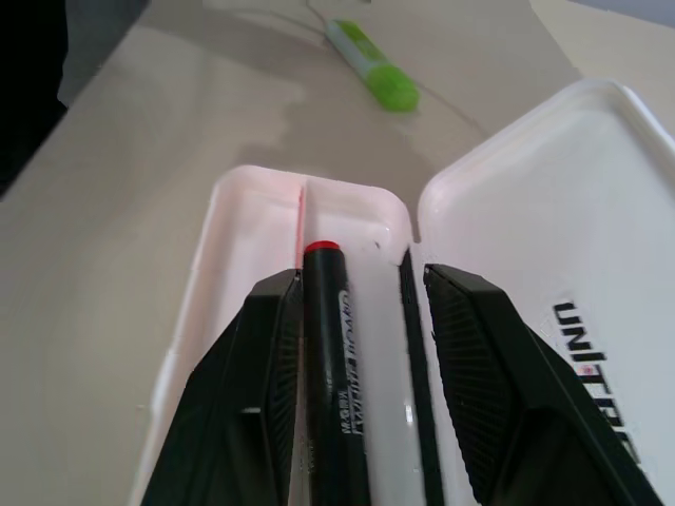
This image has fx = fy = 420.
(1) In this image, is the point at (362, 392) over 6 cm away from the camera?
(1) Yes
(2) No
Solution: 1
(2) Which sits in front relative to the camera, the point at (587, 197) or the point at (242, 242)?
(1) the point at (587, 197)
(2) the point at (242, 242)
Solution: 1
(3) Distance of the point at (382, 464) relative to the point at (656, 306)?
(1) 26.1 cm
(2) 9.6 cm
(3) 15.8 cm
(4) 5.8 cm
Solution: 2
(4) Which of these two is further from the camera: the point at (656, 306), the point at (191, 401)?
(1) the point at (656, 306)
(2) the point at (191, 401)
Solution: 1
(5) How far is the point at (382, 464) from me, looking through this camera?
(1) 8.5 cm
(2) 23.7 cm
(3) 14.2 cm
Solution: 3
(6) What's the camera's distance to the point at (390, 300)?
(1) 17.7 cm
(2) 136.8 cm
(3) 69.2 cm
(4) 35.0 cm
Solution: 1
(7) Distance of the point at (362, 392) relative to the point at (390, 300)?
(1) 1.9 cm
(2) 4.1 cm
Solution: 2
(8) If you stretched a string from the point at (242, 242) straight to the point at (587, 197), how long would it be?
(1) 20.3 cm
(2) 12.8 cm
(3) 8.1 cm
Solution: 2
